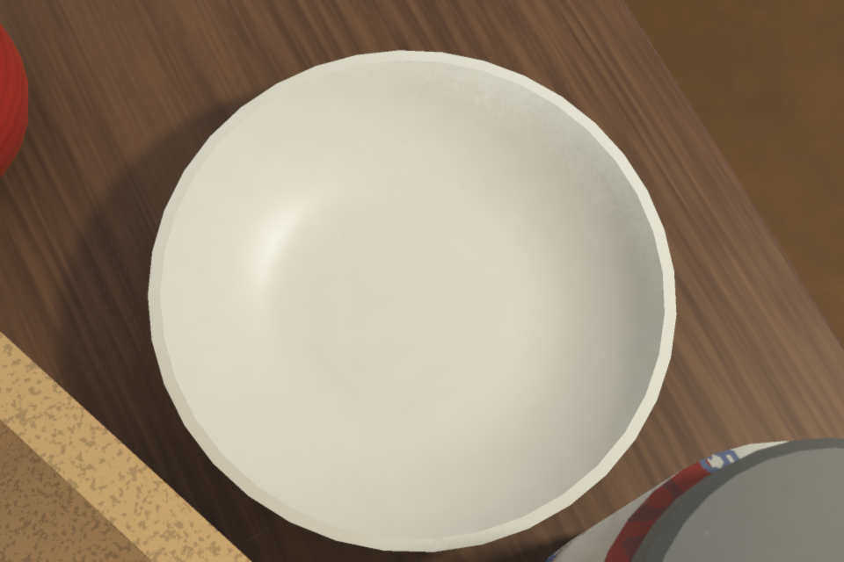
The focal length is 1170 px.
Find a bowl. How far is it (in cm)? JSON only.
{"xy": [411, 301], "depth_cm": 32.0}
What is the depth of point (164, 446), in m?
0.308
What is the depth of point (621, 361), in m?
0.304
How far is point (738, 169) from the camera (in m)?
1.022
